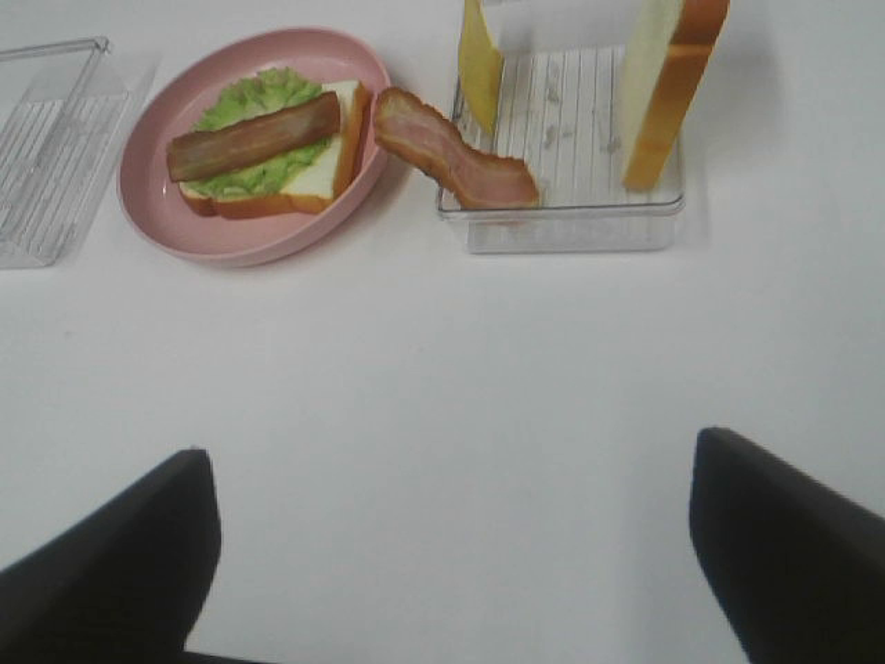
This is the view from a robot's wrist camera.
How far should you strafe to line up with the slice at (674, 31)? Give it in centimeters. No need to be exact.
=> Lining my fingers up with the slice at (674, 31) takes a sideways move of 11 centimeters right.
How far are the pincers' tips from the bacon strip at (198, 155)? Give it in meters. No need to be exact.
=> Right now, the bacon strip at (198, 155) is 0.41 meters from the gripper tips.
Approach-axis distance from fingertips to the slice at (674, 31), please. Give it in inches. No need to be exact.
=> In the gripper's forward direction, the gap from the tips to the slice at (674, 31) measures 9 inches.
